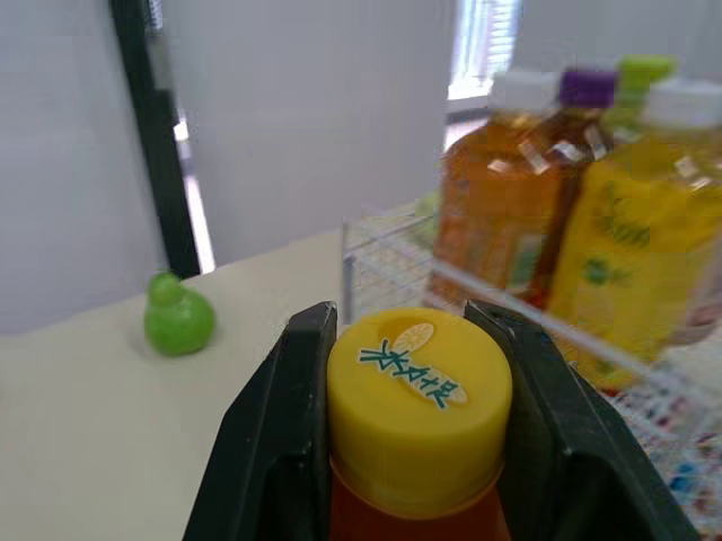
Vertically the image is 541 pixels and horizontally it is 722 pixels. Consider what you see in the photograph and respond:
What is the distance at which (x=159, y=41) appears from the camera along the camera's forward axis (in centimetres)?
59.3

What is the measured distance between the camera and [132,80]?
59.0 centimetres

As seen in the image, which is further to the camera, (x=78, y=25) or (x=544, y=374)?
(x=78, y=25)

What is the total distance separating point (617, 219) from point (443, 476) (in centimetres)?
19.0

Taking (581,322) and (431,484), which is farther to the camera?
(581,322)

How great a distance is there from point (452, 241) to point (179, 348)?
33.9 centimetres

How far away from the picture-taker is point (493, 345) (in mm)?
78

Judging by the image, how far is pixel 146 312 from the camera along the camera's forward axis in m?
0.462

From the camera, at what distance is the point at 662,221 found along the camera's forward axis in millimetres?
198

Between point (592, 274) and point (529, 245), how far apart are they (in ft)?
0.115

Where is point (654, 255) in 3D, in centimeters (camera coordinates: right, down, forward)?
(13.7, -0.7, 20.7)

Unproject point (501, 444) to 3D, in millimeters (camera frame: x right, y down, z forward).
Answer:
(22, 28, 71)

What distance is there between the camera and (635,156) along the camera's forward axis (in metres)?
0.207

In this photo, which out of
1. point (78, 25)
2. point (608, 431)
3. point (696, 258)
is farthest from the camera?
point (78, 25)

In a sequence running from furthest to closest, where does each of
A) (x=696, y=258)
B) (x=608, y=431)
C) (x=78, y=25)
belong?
(x=78, y=25), (x=696, y=258), (x=608, y=431)

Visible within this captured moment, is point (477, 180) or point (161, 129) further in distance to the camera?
point (161, 129)

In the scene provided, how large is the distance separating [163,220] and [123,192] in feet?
0.224

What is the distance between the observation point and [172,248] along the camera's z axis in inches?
28.19

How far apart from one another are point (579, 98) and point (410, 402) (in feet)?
0.761

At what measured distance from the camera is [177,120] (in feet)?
2.122

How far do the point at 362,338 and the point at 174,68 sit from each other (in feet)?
2.232

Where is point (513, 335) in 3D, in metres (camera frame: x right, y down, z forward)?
(0.027, 0.011, 0.078)

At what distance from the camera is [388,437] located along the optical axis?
0.210 ft
